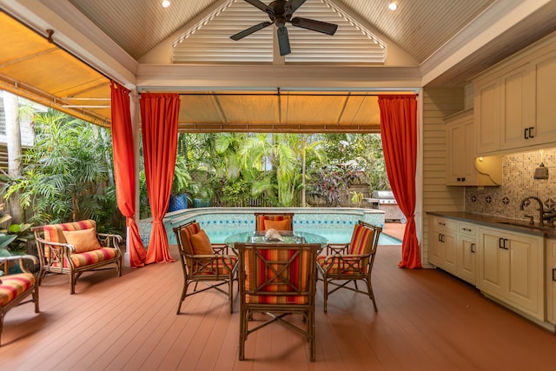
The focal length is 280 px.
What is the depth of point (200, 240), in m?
3.057
